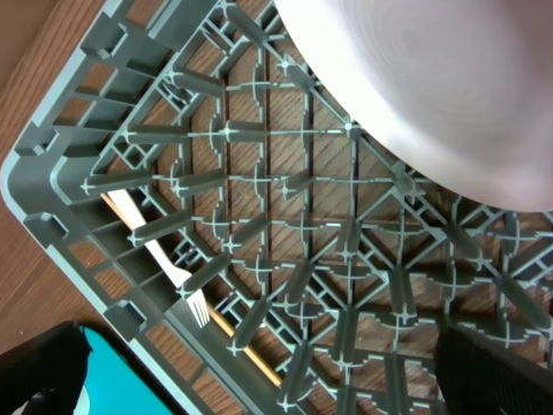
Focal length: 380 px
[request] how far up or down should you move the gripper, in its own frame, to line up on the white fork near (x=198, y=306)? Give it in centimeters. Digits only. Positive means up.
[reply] -14.5
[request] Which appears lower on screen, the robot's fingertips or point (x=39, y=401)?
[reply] point (x=39, y=401)
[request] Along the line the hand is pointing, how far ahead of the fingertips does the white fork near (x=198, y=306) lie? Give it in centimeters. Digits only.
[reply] 19.0
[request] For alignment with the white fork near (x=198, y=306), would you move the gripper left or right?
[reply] left
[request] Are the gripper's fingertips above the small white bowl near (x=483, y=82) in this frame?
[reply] no
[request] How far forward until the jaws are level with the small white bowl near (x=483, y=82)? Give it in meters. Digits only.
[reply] 0.115
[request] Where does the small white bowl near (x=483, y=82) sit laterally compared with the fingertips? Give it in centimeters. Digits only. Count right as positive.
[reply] 10.6
